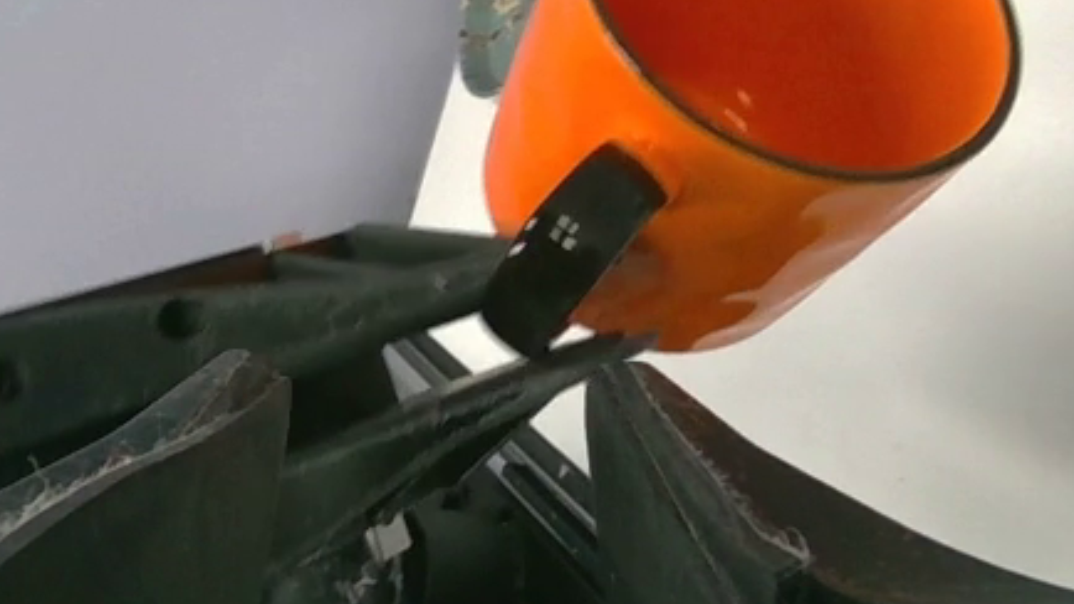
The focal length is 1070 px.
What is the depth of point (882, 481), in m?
0.367
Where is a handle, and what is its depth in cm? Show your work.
Position in the image: (580, 231)
Endpoints: (496, 336), (637, 160)
Apparent span = sqrt((637 - 496)^2 + (336 - 160)^2) = 226 px
True span: about 3.9 cm
Depth = focal length * true span / apparent span = 1070 * 3.9 / 226 = 18.5 cm
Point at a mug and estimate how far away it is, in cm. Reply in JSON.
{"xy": [770, 58], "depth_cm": 23.7}
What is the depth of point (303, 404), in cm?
23.6
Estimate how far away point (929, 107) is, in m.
0.208
